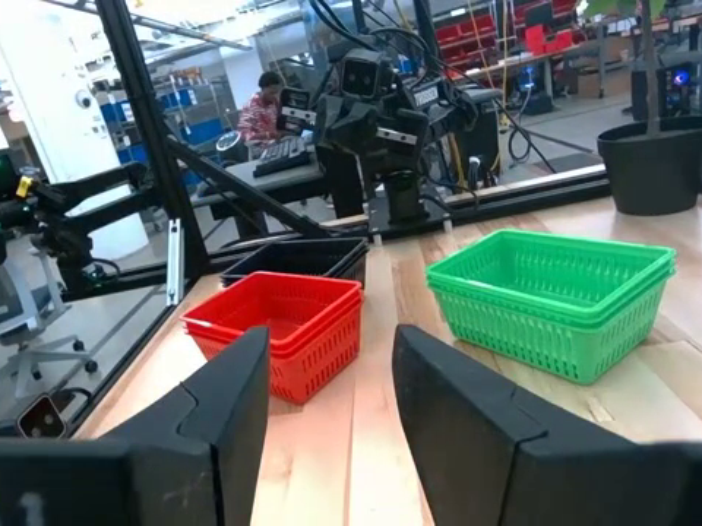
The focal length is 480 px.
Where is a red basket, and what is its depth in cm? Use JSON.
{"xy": [306, 306], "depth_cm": 52.2}
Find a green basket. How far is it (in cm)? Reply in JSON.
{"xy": [514, 298], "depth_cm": 34.5}
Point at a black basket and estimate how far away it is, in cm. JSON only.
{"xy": [342, 263], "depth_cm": 57.0}
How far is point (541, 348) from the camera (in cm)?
35.0
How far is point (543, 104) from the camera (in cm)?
407.4
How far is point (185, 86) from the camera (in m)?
3.784
